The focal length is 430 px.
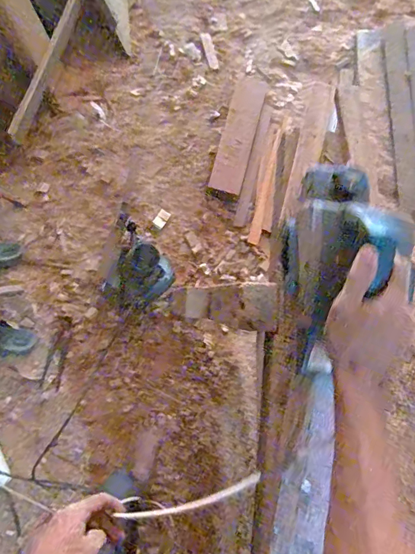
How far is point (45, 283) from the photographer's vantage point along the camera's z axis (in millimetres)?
1368

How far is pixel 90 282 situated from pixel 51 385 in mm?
331

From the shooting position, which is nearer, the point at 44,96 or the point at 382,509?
the point at 382,509

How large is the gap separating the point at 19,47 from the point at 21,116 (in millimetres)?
211

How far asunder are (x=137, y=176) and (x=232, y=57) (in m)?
0.69

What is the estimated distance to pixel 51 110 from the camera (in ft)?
4.85

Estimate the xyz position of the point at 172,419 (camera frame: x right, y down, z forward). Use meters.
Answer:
(-0.104, 0.422, 1.259)

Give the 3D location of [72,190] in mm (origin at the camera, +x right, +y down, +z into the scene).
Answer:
(-465, -298, 1461)

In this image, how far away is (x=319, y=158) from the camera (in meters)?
0.64

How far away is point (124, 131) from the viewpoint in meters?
1.54

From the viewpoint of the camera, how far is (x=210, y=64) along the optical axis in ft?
5.55

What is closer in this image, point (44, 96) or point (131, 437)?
point (131, 437)

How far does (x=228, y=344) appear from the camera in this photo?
130.5cm

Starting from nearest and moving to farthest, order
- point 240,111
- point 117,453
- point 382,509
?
1. point 382,509
2. point 117,453
3. point 240,111

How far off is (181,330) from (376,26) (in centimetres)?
150.2

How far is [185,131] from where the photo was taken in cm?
153.9

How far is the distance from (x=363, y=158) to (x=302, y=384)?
3.882ft

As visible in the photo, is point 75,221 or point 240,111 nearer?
point 75,221

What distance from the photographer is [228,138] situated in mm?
1523

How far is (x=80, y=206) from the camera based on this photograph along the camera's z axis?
143.5 centimetres

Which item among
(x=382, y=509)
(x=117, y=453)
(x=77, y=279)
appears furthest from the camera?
(x=77, y=279)

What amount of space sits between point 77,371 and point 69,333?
12.1cm

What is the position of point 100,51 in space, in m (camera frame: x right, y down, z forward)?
(-0.417, -0.878, 1.657)
